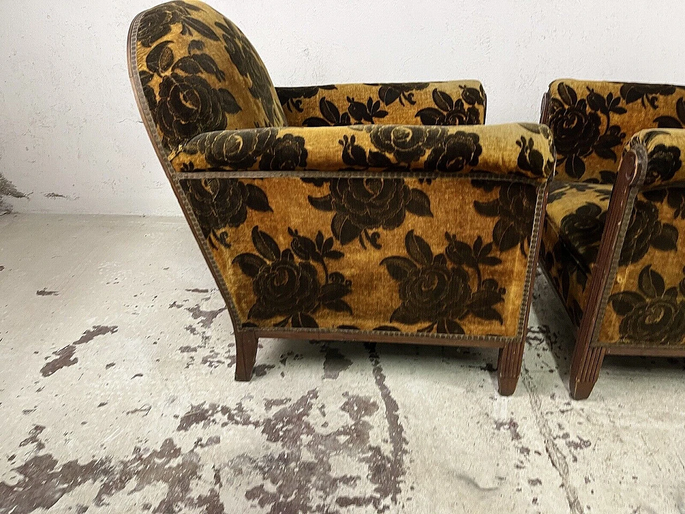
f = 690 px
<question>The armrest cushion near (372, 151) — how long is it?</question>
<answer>62 centimetres</answer>
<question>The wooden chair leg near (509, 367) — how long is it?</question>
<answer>12 centimetres</answer>
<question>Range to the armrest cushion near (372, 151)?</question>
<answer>113 centimetres</answer>
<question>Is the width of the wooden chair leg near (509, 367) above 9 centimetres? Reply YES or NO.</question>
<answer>NO</answer>
